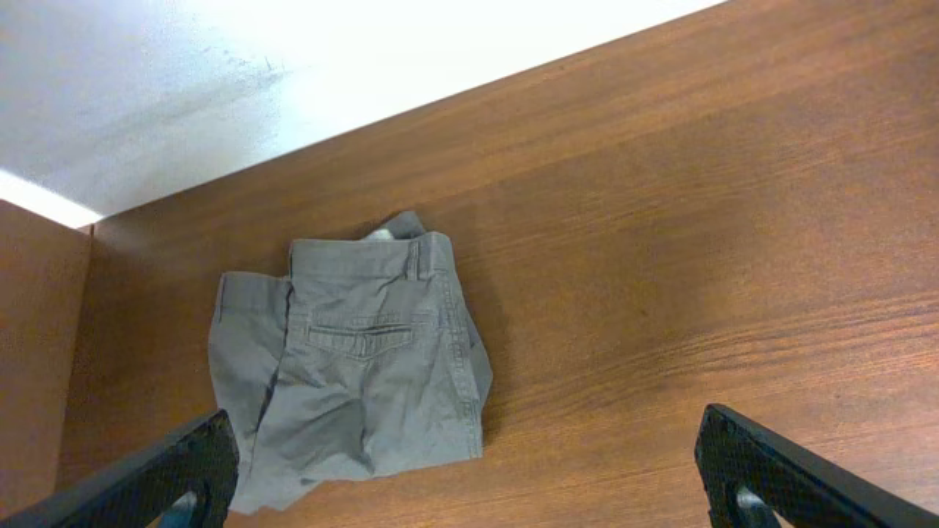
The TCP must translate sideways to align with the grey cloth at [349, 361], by 12.4cm to the left.
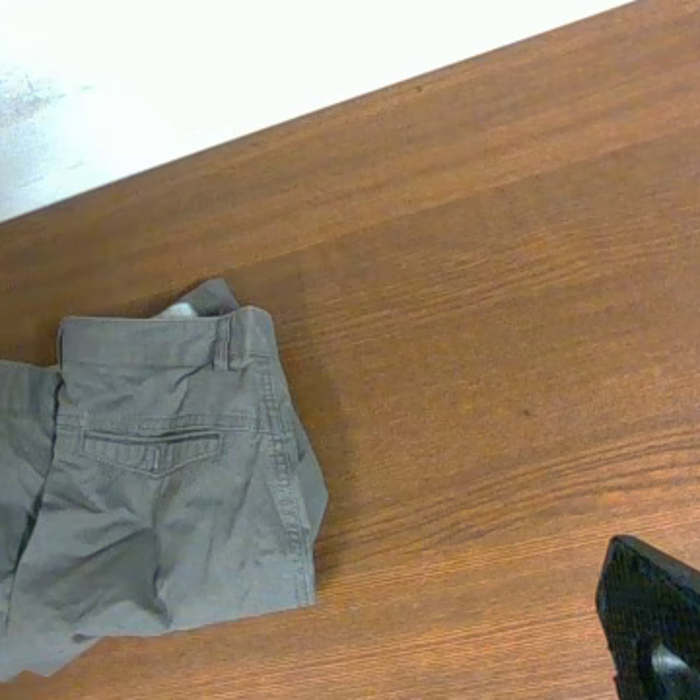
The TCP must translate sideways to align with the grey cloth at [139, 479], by 12.4cm to the left.
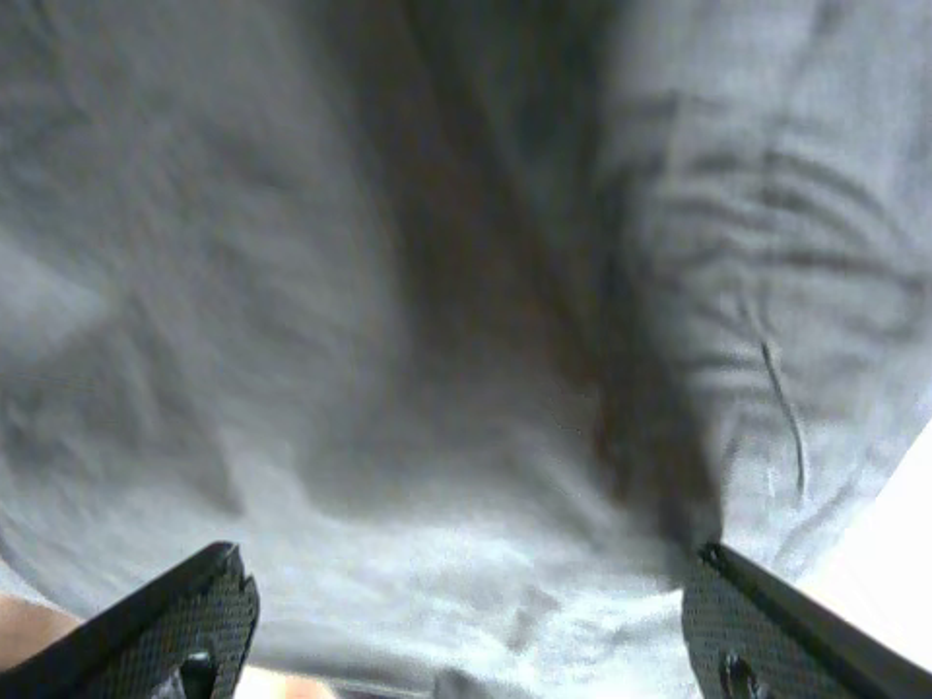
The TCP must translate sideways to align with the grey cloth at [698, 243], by 4.4cm to the right.
